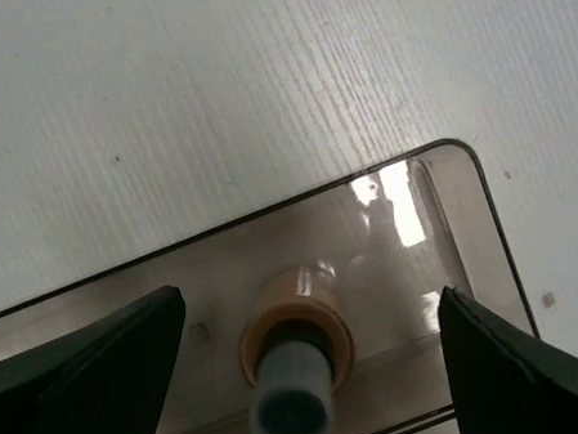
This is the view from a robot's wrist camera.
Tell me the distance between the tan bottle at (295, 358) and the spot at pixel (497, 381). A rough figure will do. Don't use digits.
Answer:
Five centimetres.
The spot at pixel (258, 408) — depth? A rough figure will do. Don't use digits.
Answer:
Eleven centimetres.
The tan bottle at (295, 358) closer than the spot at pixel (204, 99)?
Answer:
Yes.
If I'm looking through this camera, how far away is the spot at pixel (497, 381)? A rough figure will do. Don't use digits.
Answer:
Nine centimetres.
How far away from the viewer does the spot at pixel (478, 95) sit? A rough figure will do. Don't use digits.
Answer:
Twenty centimetres.
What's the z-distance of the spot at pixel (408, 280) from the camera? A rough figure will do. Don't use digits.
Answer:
Twenty centimetres.
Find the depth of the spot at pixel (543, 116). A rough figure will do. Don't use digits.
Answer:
Twenty centimetres.
